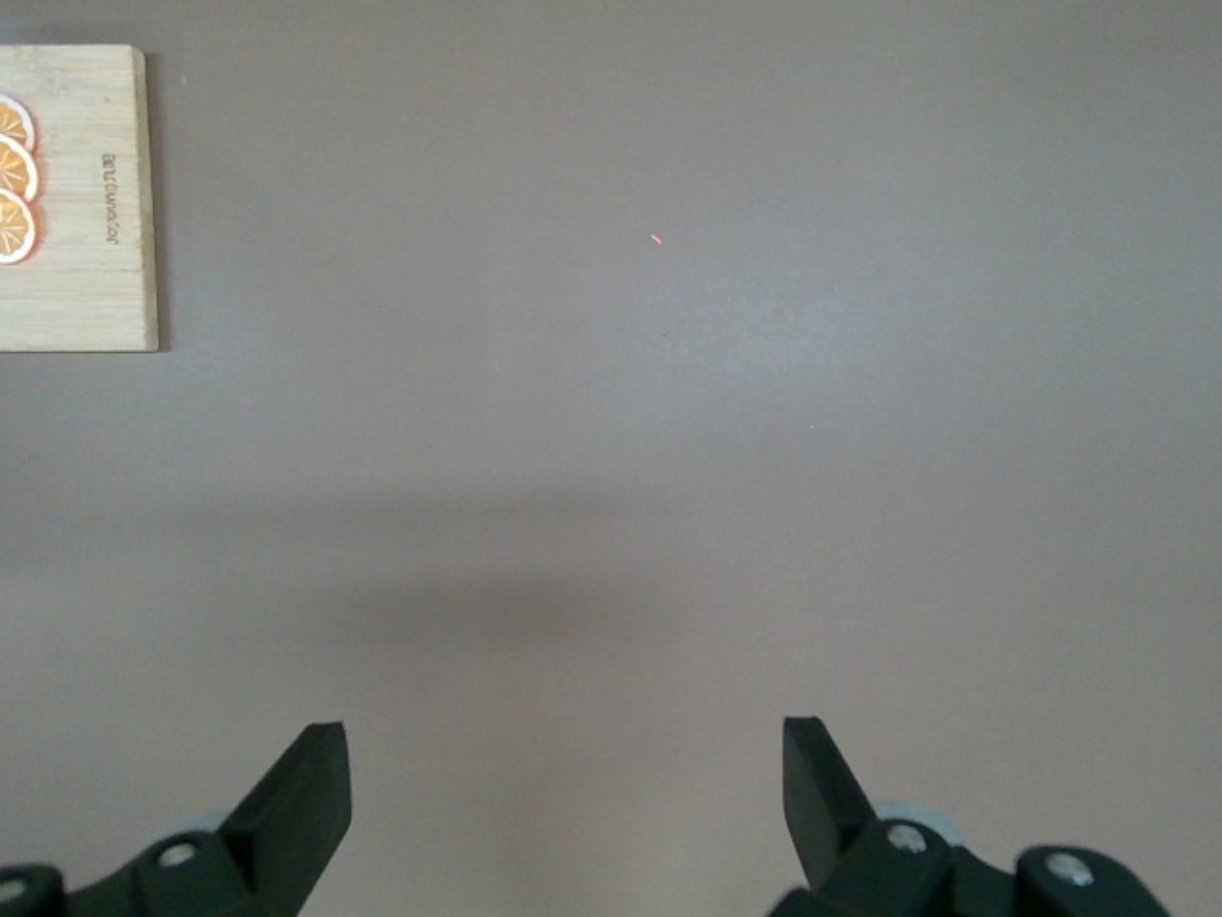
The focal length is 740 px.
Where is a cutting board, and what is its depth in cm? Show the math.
Pixel: (79, 291)
Opposite edges: (79, 46), (79, 350)
Apparent size = 350 - 46 = 304 px
True size: about 23.4 cm
Distance = focal length * true size / apparent size = 740 * 23.4 / 304 = 57.0 cm
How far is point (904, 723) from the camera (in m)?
0.612
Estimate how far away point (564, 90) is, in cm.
57.6
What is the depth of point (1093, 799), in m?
0.611
